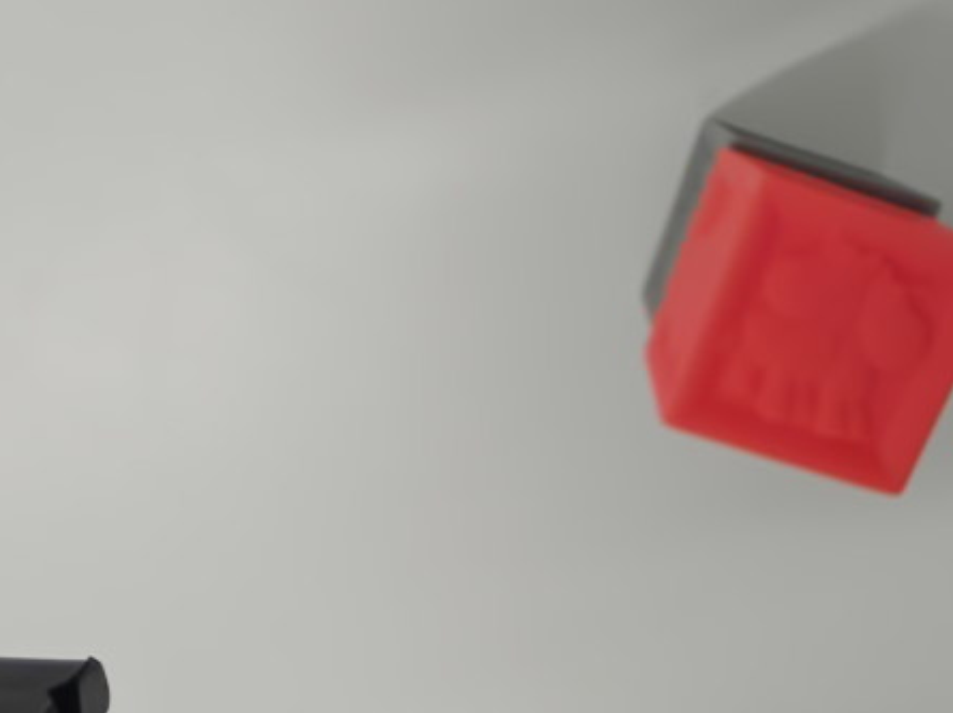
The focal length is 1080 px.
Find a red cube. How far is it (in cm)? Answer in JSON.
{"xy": [823, 313], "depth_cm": 22.1}
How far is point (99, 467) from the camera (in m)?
0.341
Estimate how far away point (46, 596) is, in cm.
35.5
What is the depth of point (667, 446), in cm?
34.0
